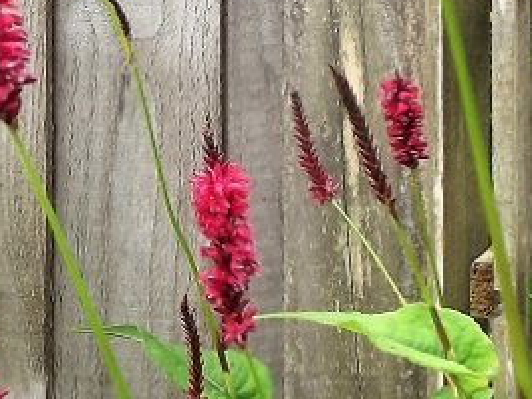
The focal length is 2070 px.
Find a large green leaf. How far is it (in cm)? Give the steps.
Pixel: (419, 338)
Edge pixels: (268, 312), (497, 360)
Apparent span = sqrt((497 - 268)**2 + (360 - 312)**2) = 234 px
Real span ~ 12.3 cm
Depth = focal length * real span / apparent span = 2070 * 12.3 / 234 = 108.8 cm
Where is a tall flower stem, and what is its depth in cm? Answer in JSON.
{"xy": [483, 177], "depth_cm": 80.9}
